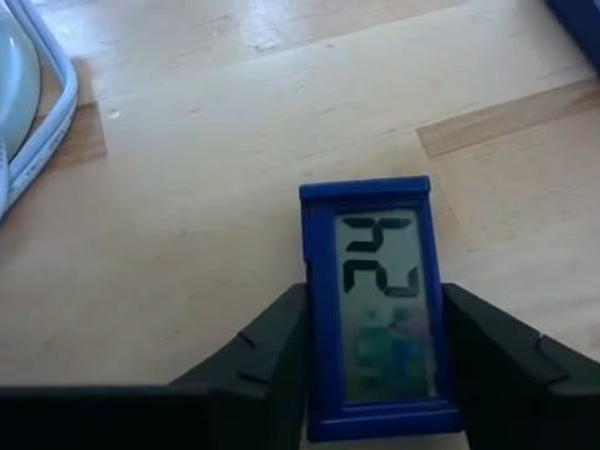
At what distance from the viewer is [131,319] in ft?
0.365

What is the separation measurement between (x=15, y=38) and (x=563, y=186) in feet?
0.555

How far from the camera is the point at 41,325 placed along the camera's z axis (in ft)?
0.372

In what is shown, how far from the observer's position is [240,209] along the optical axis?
0.388ft

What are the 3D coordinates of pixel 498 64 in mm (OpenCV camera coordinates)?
(65, -52, 126)

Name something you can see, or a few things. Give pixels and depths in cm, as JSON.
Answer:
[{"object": "small blue display", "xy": [376, 281], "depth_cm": 9.5}]

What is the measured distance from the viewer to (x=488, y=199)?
0.112 meters

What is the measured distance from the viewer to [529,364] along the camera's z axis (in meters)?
0.060

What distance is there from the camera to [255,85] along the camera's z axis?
0.132 m

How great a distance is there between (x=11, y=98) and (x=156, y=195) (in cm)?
5.0

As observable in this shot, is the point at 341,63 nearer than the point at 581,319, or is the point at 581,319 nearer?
the point at 581,319

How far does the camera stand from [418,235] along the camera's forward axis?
97mm

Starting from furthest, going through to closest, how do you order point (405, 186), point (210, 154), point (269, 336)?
point (210, 154) > point (405, 186) > point (269, 336)

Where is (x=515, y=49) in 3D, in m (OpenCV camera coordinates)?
(0.071, -0.058, 0.127)

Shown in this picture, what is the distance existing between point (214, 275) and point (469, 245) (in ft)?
0.231

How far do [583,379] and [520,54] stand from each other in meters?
0.111

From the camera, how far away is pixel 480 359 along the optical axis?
0.074m

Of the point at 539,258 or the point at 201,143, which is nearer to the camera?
the point at 539,258
